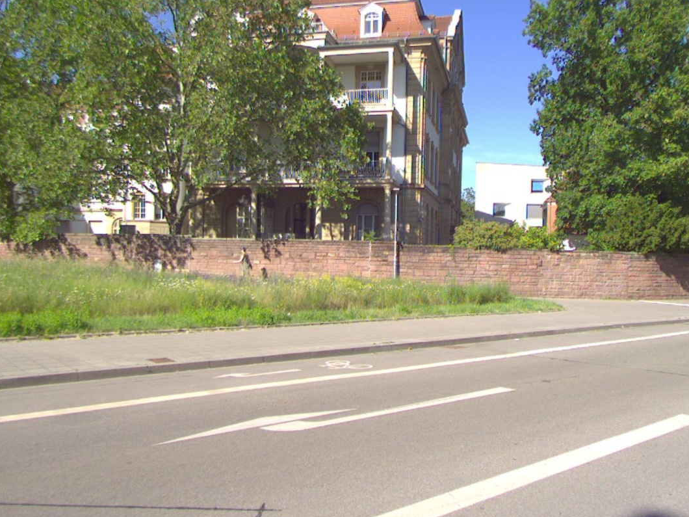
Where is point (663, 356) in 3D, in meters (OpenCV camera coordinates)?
(5.81, 1.72, 11.82)

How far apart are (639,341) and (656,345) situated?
0.80 meters

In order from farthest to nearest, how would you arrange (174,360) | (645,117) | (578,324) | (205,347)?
(645,117) > (578,324) > (205,347) > (174,360)

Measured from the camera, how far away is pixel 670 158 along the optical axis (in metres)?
33.4

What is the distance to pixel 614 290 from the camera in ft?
104

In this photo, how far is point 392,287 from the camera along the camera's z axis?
1965 centimetres

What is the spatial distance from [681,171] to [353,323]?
23162mm

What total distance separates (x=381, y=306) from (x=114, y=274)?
8.18 metres

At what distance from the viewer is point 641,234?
105ft

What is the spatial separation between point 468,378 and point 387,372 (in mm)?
1185

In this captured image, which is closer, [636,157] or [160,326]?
[160,326]

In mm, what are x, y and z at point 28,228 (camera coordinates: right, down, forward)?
(-16064, -1466, 32464)

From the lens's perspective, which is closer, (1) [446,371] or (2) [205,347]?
(1) [446,371]

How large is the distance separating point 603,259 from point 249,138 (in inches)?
763

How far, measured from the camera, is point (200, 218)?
46083mm

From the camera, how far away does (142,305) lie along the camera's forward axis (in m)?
14.2

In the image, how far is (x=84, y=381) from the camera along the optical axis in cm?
838

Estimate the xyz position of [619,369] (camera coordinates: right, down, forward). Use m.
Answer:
(4.33, 1.69, 10.23)

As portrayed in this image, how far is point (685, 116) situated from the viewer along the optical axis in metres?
31.9

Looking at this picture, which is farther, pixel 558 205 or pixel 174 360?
pixel 558 205

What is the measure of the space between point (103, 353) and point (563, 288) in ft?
83.3

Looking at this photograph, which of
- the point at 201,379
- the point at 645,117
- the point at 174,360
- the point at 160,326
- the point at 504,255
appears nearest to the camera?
the point at 201,379

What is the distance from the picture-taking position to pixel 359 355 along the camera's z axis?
451 inches
